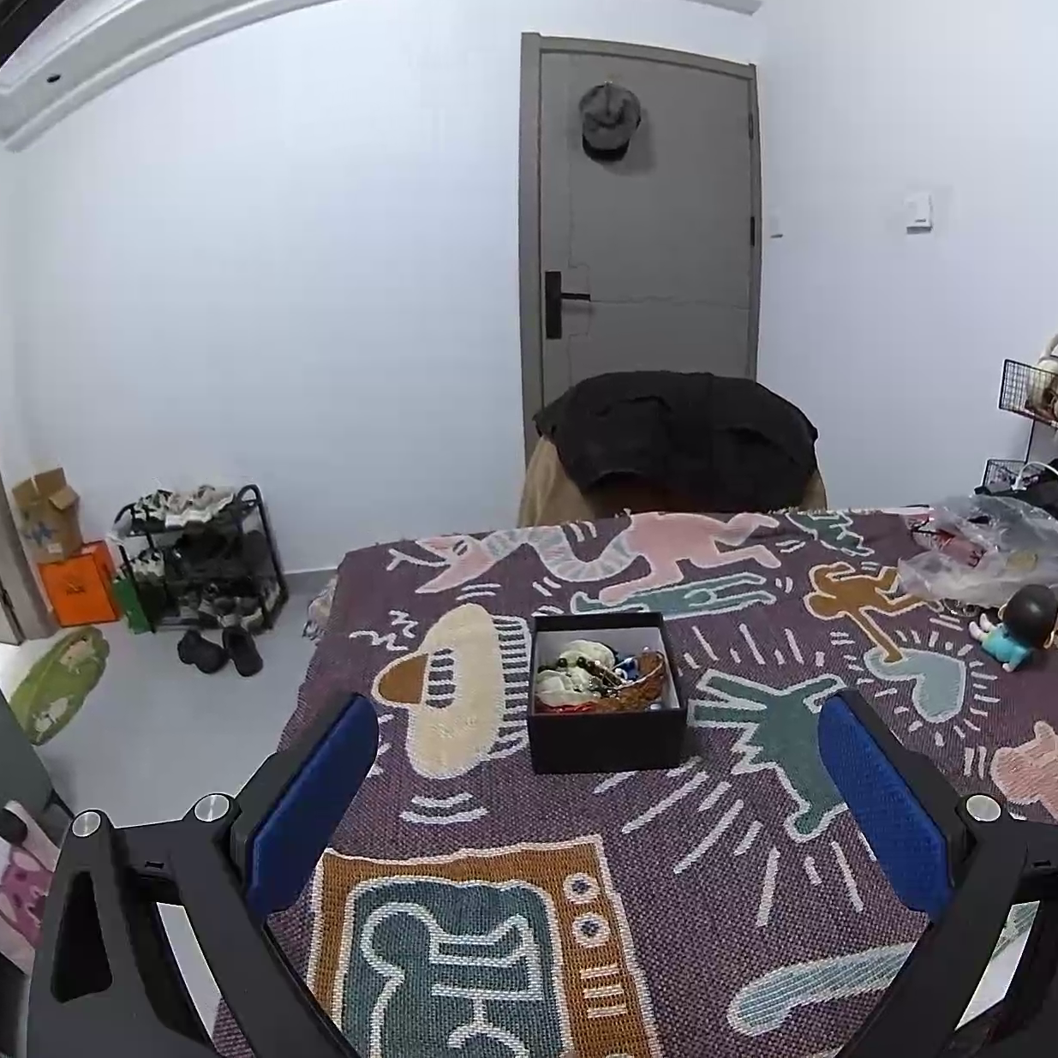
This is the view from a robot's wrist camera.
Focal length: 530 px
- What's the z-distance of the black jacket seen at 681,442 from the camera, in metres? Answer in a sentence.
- Measured from the camera, the black jacket seen at 681,442 is 0.869 m away.
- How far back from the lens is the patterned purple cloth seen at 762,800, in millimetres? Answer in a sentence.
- The patterned purple cloth seen at 762,800 appears at a camera distance of 318 mm.
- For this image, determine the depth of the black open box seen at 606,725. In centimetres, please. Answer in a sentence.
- The black open box seen at 606,725 sits 32.6 cm from the camera.
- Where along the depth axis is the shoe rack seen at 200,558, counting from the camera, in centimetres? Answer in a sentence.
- From where the picture was taken, the shoe rack seen at 200,558 is about 152.5 cm away.
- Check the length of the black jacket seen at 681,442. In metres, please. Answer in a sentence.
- The length of the black jacket seen at 681,442 is about 0.494 m.
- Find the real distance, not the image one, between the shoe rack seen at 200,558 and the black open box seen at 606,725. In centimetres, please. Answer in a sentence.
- From the shoe rack seen at 200,558 to the black open box seen at 606,725 it is 187.6 cm.
